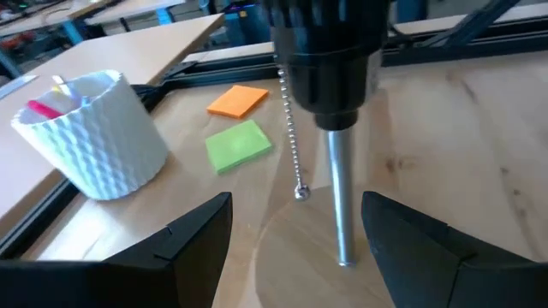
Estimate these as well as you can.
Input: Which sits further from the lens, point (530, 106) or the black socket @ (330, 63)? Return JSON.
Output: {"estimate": "point (530, 106)"}
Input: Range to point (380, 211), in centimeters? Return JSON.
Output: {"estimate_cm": 9.0}
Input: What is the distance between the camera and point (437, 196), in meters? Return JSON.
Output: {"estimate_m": 0.247}
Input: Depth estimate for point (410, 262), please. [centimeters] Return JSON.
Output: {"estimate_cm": 7.5}
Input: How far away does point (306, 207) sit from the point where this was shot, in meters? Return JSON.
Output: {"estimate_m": 0.269}
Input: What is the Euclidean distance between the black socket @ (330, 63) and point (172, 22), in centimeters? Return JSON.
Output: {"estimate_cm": 209.2}
